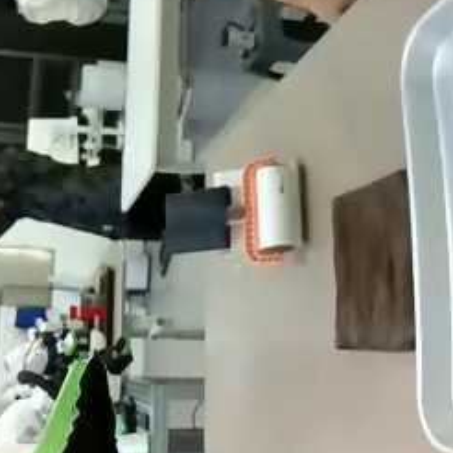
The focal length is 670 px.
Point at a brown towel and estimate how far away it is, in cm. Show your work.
Location: (372, 218)
Opposite edges: (370, 185), (375, 349)
Span in the image = sqrt((375 - 370)^2 + (349 - 185)^2) = 164 px
True span: about 15.9 cm
Depth = focal length * true span / span in the image = 670 * 15.9 / 164 = 65.0 cm
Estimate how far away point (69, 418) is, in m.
0.118
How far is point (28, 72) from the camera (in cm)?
695.2
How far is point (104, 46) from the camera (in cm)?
706.1
